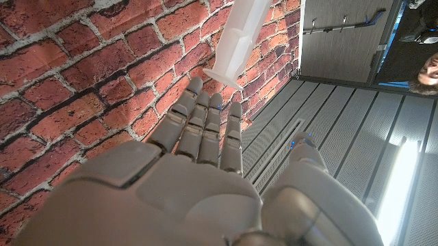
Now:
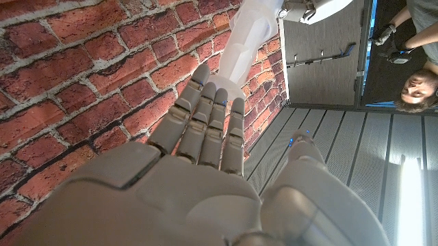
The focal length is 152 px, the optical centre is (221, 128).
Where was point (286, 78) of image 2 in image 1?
[300, 44]
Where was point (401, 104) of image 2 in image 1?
[415, 85]
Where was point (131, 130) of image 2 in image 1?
[136, 82]
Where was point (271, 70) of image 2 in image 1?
[286, 32]
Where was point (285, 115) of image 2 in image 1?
[293, 87]
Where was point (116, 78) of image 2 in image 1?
[119, 22]
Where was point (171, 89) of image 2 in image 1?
[178, 42]
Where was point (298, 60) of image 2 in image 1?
[316, 26]
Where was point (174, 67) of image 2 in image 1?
[182, 15]
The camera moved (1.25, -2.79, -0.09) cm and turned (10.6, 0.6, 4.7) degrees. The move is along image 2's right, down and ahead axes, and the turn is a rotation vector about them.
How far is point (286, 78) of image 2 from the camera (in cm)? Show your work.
Same point in image 1: (300, 44)
Lens distortion: small, but non-square pixels can throw off triangulation
Depth by eye ≈ 115.3 cm
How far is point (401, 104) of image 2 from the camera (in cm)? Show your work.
Same point in image 1: (415, 85)
Lens distortion: small
Corrected for the turn = (415, 85) rotated by (-10.6, -0.6, -4.7) degrees = (400, 100)
Disparity in y = 100 - 104 = -4 px, too small to triangulate
Depth by eye ≈ 144.7 cm
